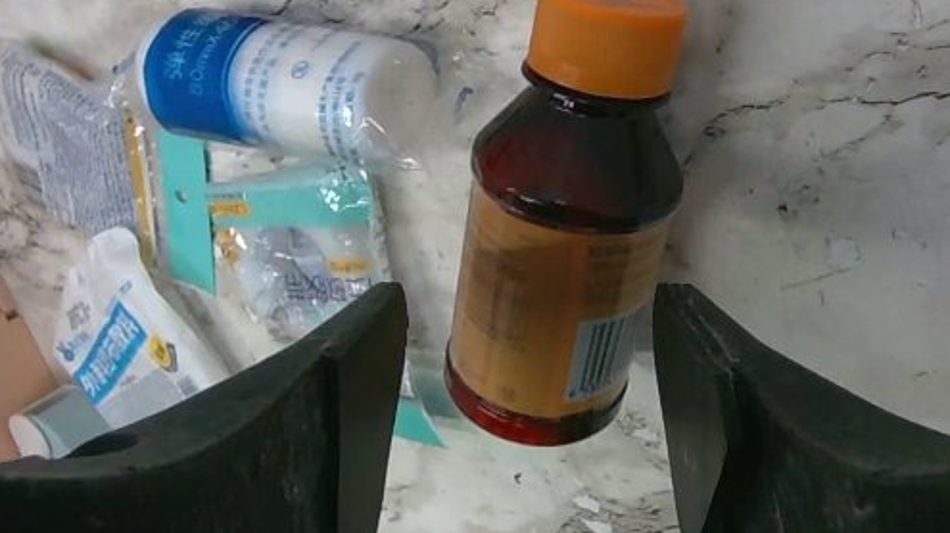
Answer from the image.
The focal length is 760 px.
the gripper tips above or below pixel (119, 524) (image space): above
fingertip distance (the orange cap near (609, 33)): 5.3 cm
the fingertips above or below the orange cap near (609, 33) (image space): below
